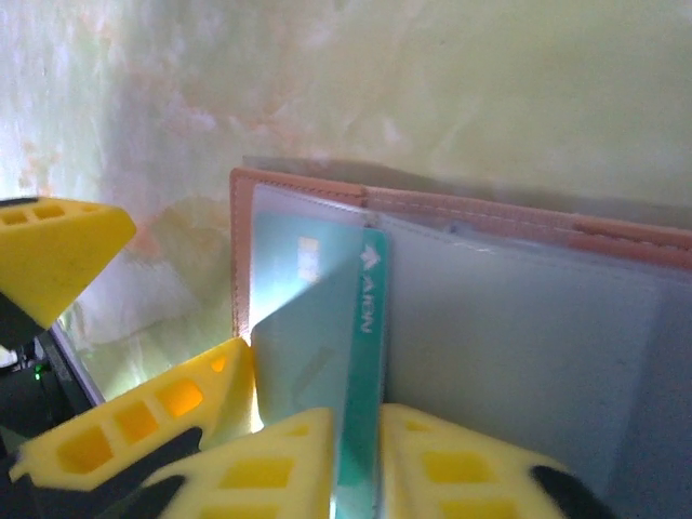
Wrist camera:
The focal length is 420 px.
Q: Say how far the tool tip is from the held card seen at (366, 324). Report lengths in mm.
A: 22 mm
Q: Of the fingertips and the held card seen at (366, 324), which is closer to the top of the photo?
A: the held card seen at (366, 324)
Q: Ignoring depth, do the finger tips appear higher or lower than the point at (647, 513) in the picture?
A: higher
